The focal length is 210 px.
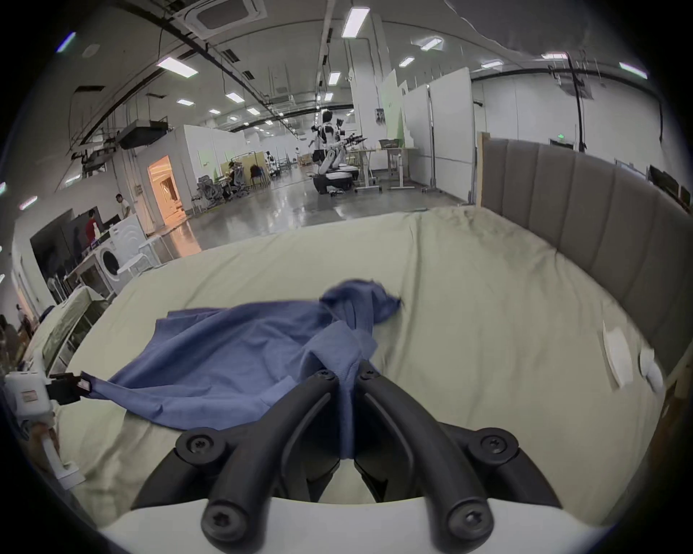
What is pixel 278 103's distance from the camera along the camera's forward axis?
5.36m

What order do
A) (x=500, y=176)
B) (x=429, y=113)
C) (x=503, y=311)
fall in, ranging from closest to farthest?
1. (x=503, y=311)
2. (x=500, y=176)
3. (x=429, y=113)

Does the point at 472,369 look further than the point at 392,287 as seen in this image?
No

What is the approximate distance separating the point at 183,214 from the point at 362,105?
648.5 cm

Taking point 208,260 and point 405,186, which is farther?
point 405,186

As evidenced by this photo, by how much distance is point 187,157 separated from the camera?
4317 millimetres

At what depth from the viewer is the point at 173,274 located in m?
0.67

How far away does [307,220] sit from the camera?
8.319 feet

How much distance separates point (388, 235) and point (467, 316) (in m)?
0.40

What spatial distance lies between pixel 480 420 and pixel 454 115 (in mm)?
2970

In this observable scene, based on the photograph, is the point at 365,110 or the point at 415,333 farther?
the point at 365,110

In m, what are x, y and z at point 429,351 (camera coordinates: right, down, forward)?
(0.128, 0.114, 0.288)

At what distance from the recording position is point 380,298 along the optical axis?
0.35 metres

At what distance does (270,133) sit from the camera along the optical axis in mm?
5776

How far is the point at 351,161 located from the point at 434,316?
4400 mm

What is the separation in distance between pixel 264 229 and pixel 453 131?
2.83 m

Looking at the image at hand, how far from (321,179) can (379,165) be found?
5.520 ft

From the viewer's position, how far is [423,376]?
25.6cm

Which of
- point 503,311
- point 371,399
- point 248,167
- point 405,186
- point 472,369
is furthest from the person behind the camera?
point 248,167

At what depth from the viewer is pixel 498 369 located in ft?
0.76

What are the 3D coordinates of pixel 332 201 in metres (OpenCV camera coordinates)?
(-0.216, -1.229, 3.170)

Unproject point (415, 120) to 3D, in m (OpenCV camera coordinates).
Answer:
(1.170, -2.643, 2.664)

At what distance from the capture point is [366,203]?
2.79 metres
